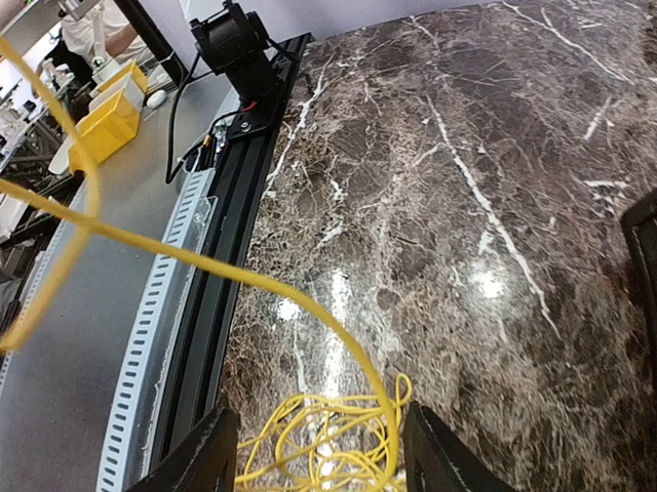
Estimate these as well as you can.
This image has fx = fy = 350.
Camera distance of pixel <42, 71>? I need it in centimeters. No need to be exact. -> Approximately 229 cm.
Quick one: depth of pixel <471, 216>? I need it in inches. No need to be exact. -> I'd estimate 10 in.
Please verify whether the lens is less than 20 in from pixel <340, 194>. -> Yes
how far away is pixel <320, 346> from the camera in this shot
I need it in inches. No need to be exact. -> The depth is 9 in.
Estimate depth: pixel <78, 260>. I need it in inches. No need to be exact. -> Somewhere near 18 in.
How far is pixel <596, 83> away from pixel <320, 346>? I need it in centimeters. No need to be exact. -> The distance is about 39 cm.
